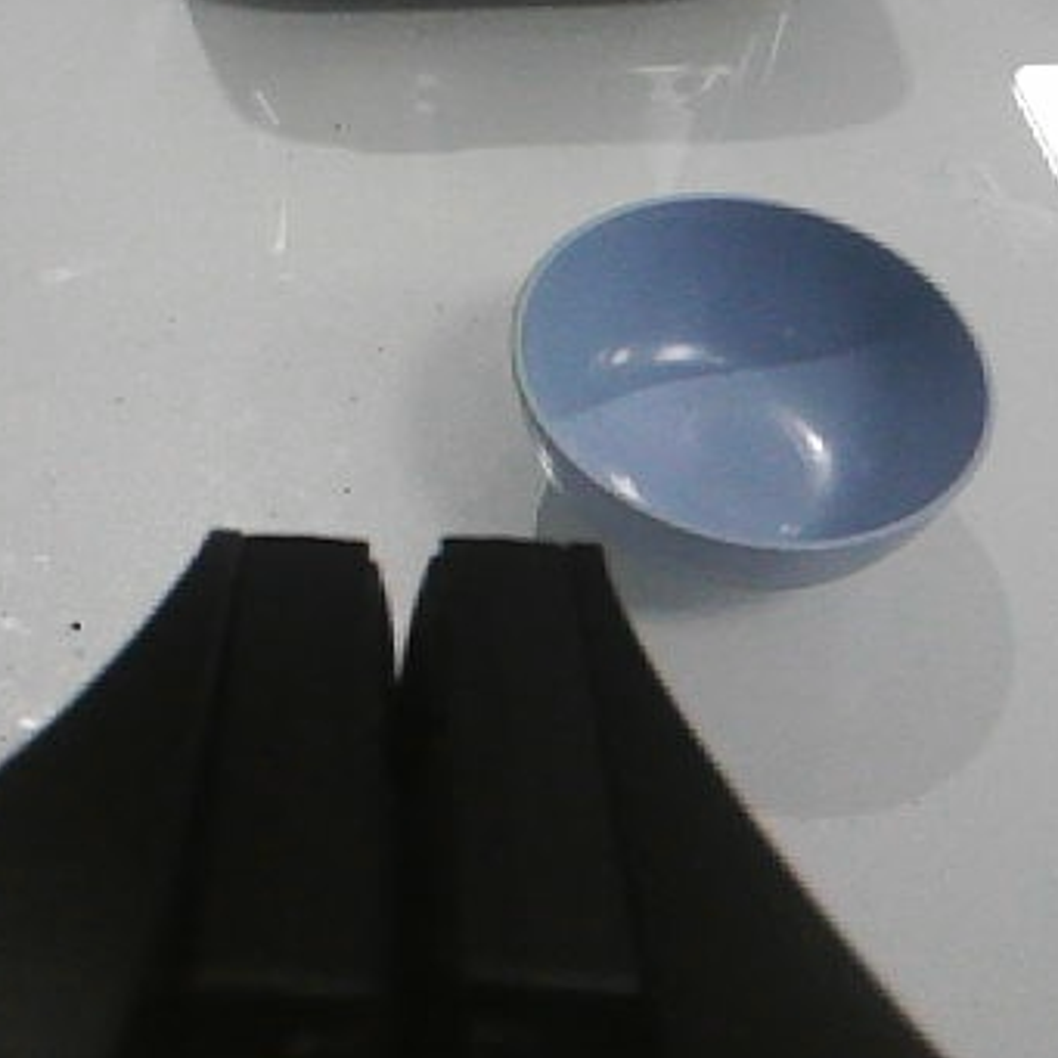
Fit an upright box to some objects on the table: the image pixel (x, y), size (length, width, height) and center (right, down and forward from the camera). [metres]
- blue bowl: [746, 389], [0.132, 0.129, 0.054], [0.058, -0.035, 0.456] m

